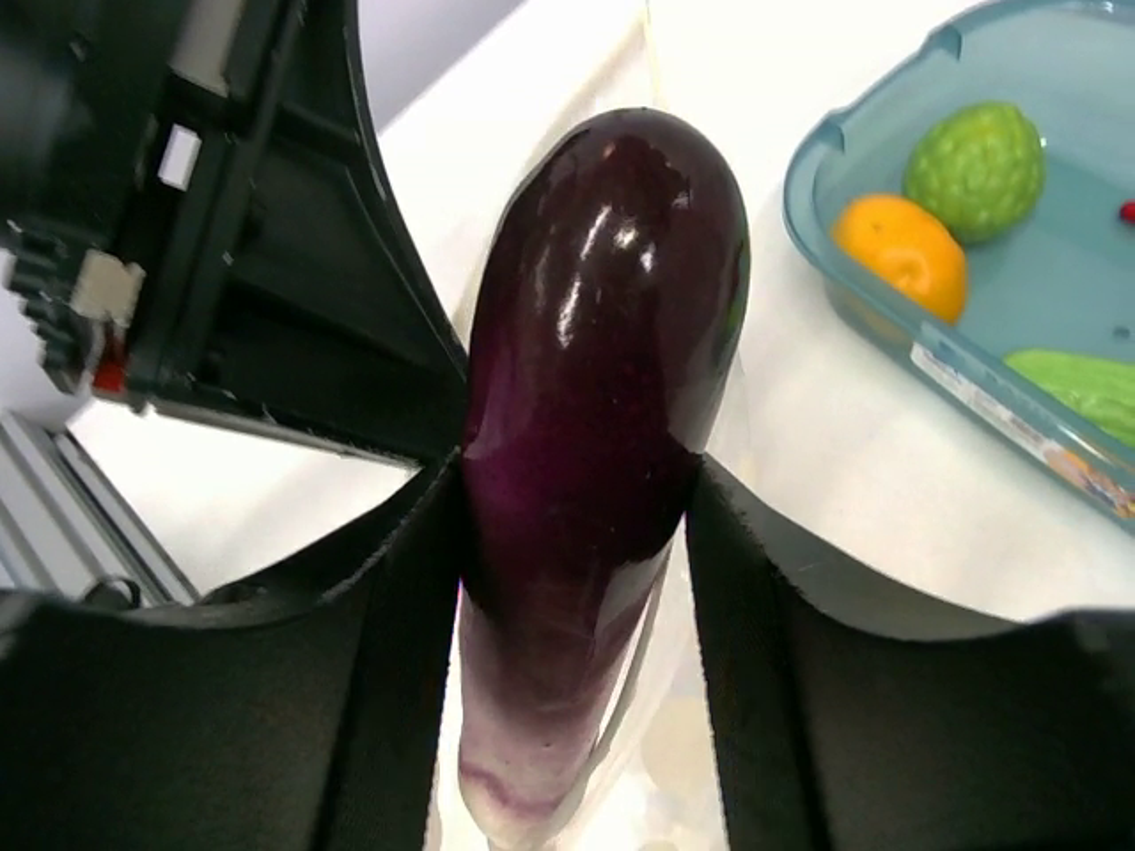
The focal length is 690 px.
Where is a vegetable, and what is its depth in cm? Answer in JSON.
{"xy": [616, 270], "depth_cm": 9.8}
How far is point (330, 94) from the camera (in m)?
0.155
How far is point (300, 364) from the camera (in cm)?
15.4
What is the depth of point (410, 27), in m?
0.702
